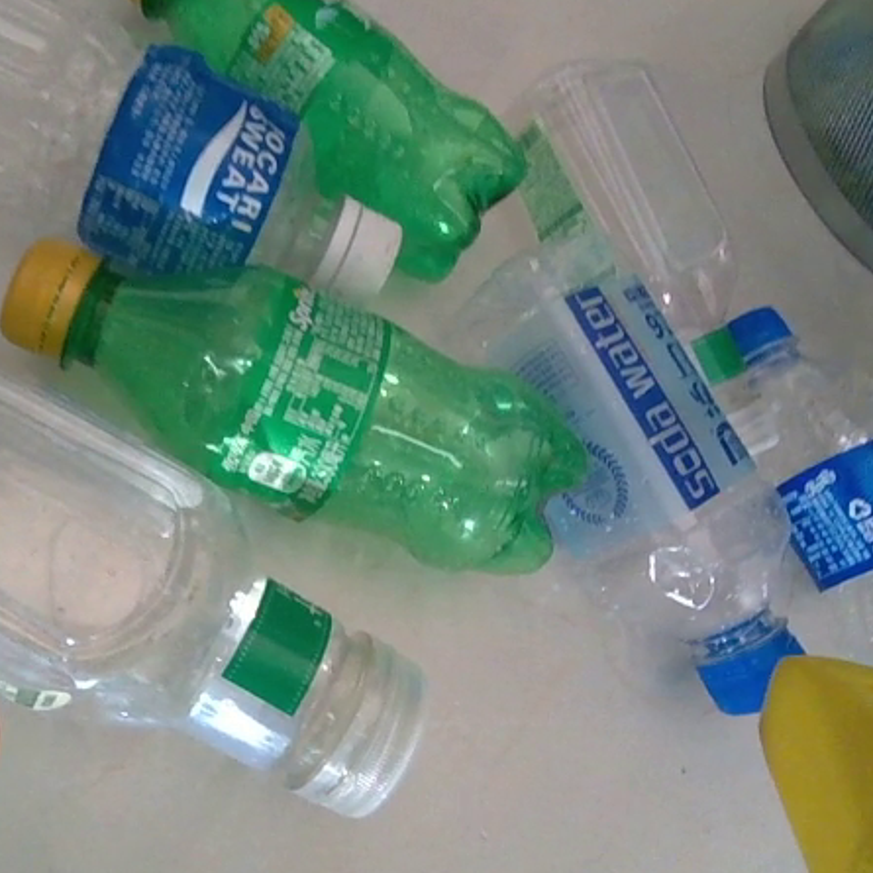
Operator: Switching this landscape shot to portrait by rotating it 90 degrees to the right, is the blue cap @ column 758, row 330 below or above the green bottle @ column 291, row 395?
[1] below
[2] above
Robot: 1
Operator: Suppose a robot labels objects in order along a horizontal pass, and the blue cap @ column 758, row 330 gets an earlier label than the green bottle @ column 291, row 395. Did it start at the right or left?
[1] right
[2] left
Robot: 1
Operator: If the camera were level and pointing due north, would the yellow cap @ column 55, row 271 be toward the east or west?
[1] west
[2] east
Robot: 1
